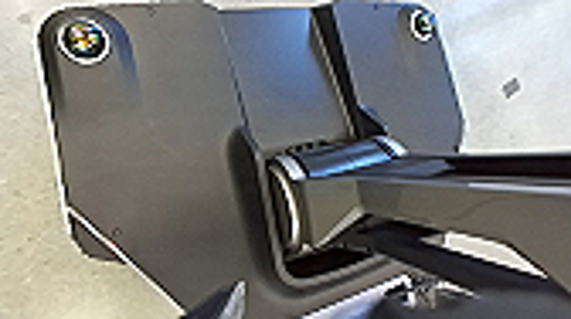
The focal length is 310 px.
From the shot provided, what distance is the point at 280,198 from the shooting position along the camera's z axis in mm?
370

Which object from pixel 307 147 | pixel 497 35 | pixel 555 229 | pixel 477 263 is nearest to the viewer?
pixel 555 229

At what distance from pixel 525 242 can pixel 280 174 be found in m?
0.25

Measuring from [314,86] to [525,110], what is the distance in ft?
3.24

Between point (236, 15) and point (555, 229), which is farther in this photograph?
point (236, 15)

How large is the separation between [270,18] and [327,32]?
10.2 centimetres

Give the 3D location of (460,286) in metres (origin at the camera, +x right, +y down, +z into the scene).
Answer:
(0.139, 0.101, 0.244)

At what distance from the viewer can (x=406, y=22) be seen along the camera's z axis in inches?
21.81

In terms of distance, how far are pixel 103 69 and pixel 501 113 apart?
46.47 inches

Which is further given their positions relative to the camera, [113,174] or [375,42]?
[375,42]

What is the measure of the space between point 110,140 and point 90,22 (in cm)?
14.4

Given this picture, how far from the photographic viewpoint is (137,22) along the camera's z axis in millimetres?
398

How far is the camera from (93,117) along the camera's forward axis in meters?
0.37

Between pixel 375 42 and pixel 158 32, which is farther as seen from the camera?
pixel 375 42

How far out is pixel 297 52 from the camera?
1.713 feet

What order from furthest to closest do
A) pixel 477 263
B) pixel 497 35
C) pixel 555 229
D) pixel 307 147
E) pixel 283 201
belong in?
pixel 497 35, pixel 307 147, pixel 283 201, pixel 477 263, pixel 555 229

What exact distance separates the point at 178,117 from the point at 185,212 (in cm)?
12.3

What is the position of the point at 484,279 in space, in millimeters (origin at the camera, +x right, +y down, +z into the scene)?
(150, 91, 232)

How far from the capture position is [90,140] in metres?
0.36

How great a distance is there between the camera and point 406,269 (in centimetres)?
49.1

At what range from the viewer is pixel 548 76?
1138mm

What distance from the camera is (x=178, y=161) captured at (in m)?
0.39

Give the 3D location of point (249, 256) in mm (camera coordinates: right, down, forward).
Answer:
(-46, 124, 396)
